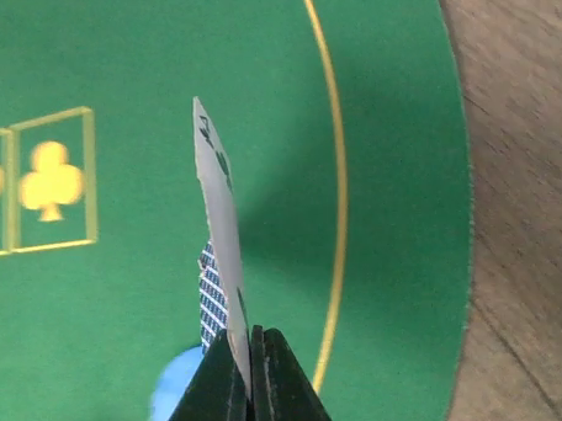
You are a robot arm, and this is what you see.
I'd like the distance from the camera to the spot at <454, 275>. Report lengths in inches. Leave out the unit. 5.5
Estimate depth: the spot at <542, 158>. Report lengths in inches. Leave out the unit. 5.4
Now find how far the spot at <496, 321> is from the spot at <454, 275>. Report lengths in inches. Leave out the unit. 0.6
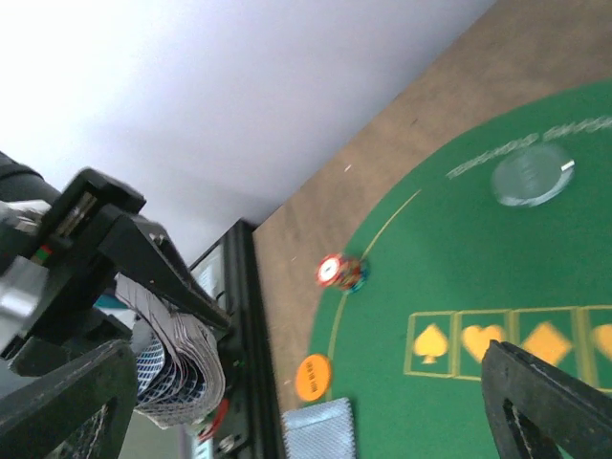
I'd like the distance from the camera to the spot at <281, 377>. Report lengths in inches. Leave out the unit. 17.5
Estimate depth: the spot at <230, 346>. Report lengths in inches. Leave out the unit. 20.7
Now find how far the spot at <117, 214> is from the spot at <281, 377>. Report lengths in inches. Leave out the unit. 13.2
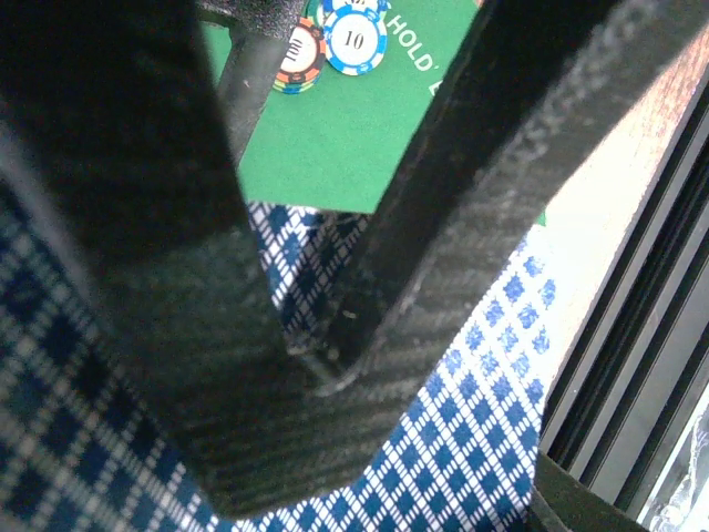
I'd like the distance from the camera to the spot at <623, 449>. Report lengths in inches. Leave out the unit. 11.6
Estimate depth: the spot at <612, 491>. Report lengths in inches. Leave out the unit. 11.7
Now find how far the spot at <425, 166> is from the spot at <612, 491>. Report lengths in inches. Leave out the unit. 13.8
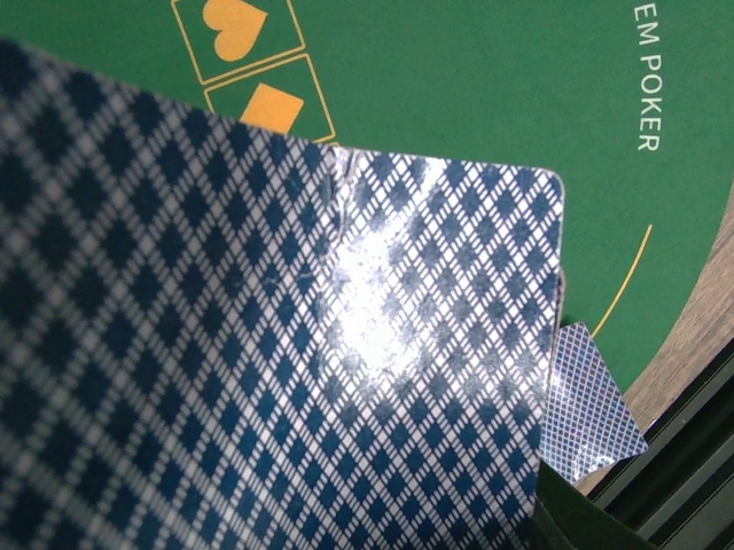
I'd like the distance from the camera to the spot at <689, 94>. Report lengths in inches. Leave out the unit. 8.9
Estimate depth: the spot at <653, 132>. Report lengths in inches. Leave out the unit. 9.0
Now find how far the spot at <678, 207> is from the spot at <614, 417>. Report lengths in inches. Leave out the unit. 4.6
